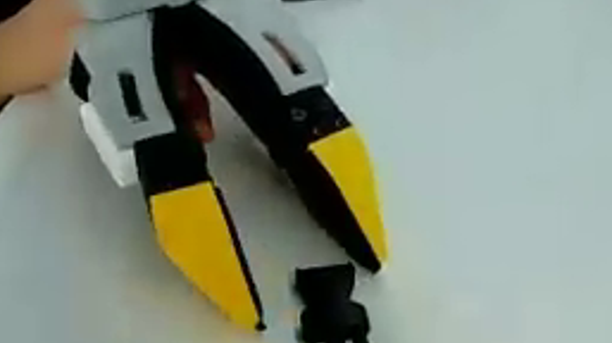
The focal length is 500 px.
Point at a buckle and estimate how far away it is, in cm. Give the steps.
Location: (339, 337)
Endpoints: (298, 340), (369, 329)
Size in pixels = √((369 − 298)² + (340 − 329)²) = 72 px
Real size ≈ 2.1 cm
Distance from the camera = focal length × real size ÷ size in pixels = 500 × 2.1 ÷ 72 = 14.6 cm
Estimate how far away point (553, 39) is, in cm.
36.6
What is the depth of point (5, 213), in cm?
19.5
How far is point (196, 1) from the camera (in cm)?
19.0
